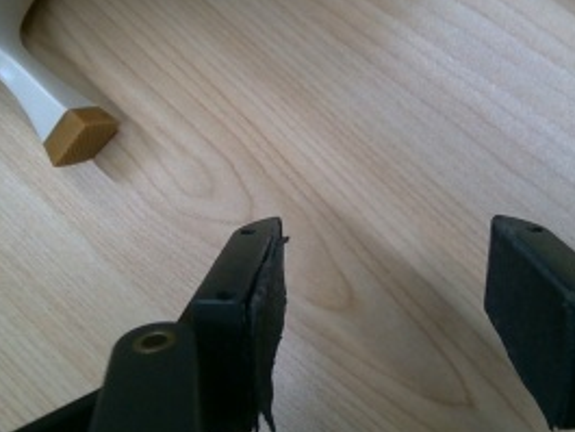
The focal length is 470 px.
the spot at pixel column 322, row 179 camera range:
13.1 centimetres
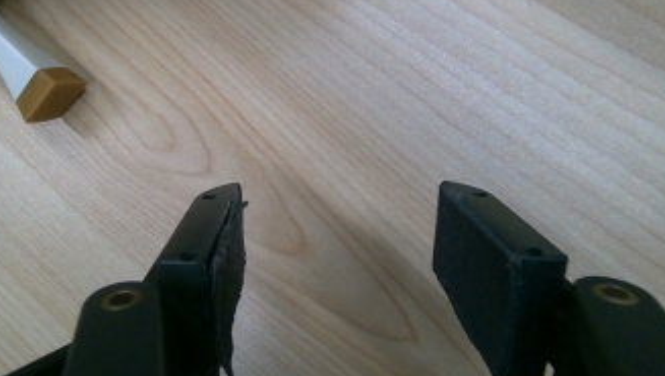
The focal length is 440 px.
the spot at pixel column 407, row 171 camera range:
13.1 centimetres
